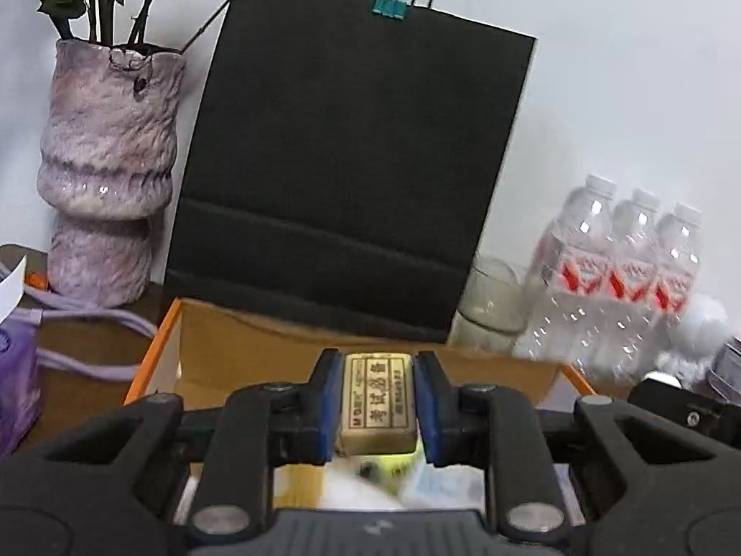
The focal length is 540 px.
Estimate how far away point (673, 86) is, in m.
0.545
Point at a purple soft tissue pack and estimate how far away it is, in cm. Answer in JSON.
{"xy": [3, 399], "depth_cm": 24.8}
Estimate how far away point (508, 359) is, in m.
0.438
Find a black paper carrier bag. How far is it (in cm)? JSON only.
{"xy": [350, 136], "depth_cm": 43.6}
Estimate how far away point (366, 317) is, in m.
0.471
